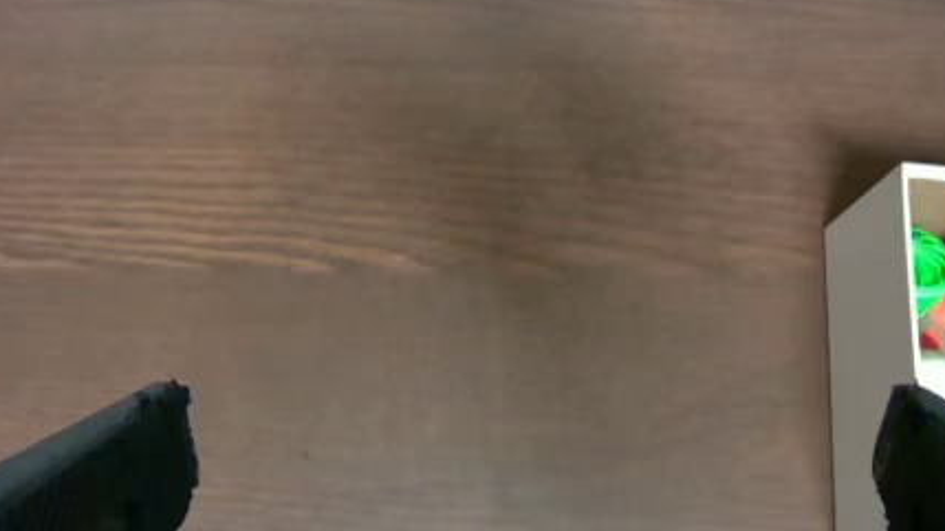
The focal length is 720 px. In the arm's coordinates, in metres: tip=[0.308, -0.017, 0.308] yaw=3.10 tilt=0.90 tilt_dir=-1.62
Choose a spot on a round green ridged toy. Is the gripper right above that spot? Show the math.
Round green ridged toy: at (932, 258)
Spot straight below the gripper: (512, 487)
Gap right in the image ≈ 0.223 m
Gap up in the image ≈ 0.111 m
Image right, in the arm's axes = (cos(yaw), sin(yaw)) = (cos(3.10), sin(3.10)) = (-0.999, 0.042)
Image up, in the arm's axes = (-sin(yaw), cos(yaw)) = (-0.042, -0.999)
Move = gap right × image right + gap up × image up = 0.223 × (-0.999, 0.042) + 0.111 × (-0.042, -0.999) = (-0.227, -0.102) m
Goal = tip + move = (0.308, -0.017) + (-0.227, -0.102) = (0.081, -0.119) m
Distance to move = √((-0.227)² + (-0.102)²) = 0.249 m
Lined up (within 0.02 m)? 0.249 ≥ 0.02, so no
